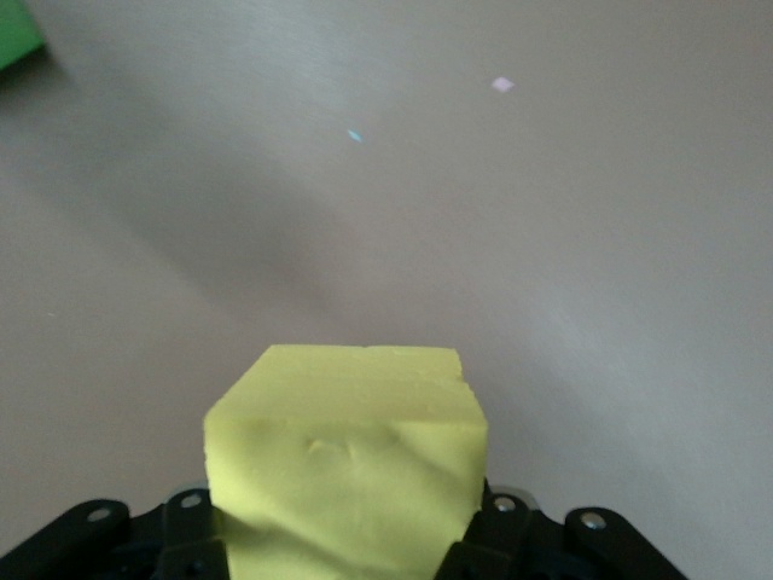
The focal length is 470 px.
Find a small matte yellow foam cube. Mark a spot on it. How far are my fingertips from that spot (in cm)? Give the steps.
Where the fingertips would meet: at (360, 472), depth: about 16.4 cm
Small matte yellow foam cube: at (347, 450), depth: about 10.1 cm
Ahead = object depth - fingertip depth = 10.1 - 16.4 = -6.3 cm
Right of the fingertips: about 0.1 cm
Down from the fingertips: about -2.9 cm
Straight-line distance = sqrt(ahead^2 + right^2 + down^2) = sqrt((-6.3)^2 + 0.1^2 + (-2.9)^2) = 6.9 cm
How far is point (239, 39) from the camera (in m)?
0.27
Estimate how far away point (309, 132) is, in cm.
28.0
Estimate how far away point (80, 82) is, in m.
0.28
